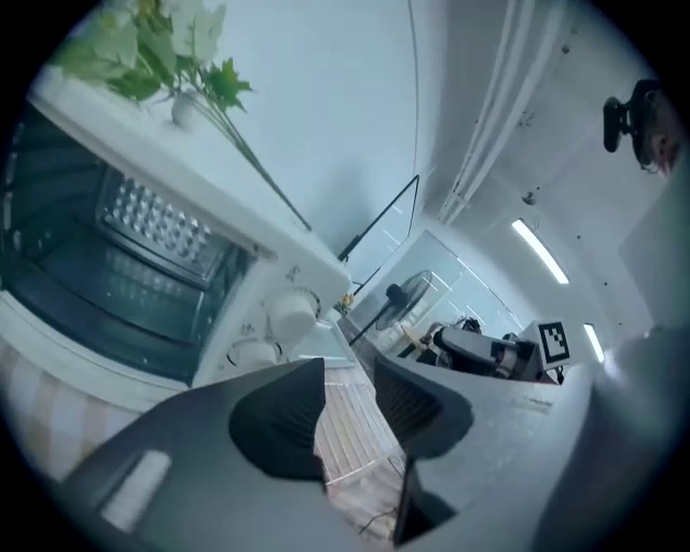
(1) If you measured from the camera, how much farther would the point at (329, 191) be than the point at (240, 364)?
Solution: ~799 millimetres
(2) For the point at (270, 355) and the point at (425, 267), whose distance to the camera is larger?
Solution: The point at (425, 267)
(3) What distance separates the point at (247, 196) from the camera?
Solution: ~82 millimetres
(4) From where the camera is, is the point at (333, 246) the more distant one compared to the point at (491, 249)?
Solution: No
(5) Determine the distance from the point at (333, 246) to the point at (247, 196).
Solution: ~1389 millimetres
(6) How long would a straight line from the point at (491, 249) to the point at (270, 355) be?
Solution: ~3735 millimetres
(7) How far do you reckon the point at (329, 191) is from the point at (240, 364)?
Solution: ~1008 millimetres
